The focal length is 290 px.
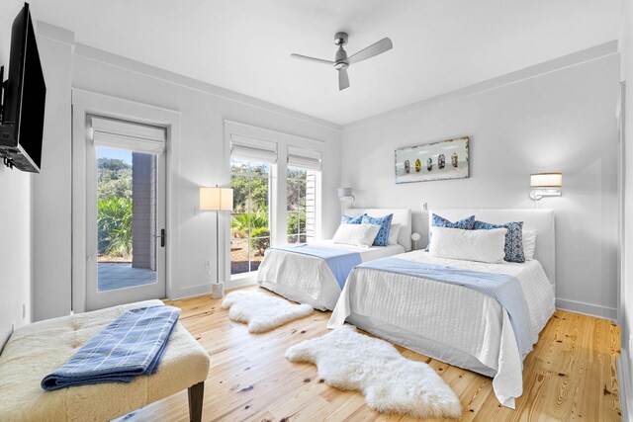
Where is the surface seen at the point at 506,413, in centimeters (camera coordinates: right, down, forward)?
(108, 115, 165)

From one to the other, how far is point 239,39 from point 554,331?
4008 mm

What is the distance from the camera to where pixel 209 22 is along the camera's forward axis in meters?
2.54

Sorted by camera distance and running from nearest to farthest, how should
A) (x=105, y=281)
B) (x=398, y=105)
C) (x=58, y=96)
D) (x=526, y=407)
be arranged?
(x=526, y=407), (x=58, y=96), (x=105, y=281), (x=398, y=105)

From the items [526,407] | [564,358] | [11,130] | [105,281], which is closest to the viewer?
[11,130]

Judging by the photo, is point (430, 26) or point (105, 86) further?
point (105, 86)

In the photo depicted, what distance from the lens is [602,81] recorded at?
2939 millimetres

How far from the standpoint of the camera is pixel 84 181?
9.62ft

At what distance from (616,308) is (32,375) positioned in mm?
4392

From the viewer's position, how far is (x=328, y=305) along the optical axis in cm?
319

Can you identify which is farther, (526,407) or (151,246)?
(151,246)

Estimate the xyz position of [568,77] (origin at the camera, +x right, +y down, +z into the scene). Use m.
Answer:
(2.69, -1.43, 3.12)

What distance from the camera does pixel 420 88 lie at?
3875mm

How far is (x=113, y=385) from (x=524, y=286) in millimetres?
2829

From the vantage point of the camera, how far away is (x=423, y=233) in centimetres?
434

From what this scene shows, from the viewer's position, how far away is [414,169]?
4406mm

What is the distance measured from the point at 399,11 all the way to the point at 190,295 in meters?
3.74

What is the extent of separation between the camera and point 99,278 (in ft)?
10.3

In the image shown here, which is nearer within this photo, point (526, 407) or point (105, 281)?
point (526, 407)

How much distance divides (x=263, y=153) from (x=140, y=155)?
1.59 metres

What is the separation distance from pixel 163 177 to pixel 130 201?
0.46 metres

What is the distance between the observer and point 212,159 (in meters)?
3.89

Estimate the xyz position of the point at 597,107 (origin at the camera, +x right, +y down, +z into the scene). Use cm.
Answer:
(286, -105, 297)
